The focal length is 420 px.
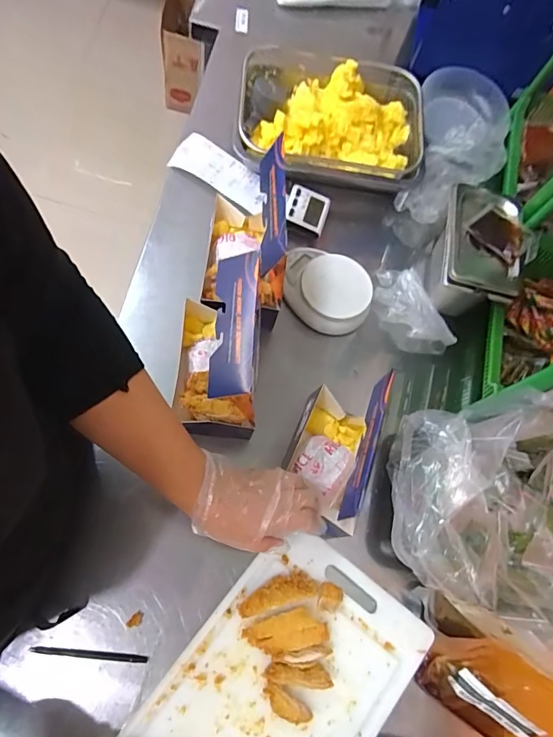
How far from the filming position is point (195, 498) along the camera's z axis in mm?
407

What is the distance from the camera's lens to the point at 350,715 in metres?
0.432

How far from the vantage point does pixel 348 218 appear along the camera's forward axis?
0.840 meters

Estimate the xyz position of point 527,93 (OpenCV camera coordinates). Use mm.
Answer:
(405, -423, 874)

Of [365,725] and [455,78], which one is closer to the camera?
[365,725]

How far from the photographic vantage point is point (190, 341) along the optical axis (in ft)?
2.008

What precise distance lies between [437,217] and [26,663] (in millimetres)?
871

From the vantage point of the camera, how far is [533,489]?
573 millimetres

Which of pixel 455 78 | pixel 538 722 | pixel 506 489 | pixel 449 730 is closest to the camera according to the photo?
pixel 538 722

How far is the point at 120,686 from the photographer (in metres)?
0.404

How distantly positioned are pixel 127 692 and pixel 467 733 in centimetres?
70.0

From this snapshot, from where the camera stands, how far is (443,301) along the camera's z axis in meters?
0.712

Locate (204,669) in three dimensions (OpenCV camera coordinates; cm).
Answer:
(-8.6, 36.0, 42.4)

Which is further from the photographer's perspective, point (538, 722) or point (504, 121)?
point (504, 121)

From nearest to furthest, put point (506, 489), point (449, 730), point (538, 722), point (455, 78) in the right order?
1. point (538, 722)
2. point (506, 489)
3. point (449, 730)
4. point (455, 78)

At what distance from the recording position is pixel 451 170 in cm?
84.6

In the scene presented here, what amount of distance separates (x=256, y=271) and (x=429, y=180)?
430 mm

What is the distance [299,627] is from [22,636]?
32.8 cm

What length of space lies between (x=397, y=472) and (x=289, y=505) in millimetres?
152

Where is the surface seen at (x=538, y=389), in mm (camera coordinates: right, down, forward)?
(307, 40, 540)

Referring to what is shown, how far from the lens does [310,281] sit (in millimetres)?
690

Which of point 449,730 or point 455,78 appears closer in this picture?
point 449,730

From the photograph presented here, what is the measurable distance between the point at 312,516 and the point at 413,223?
22.12 inches
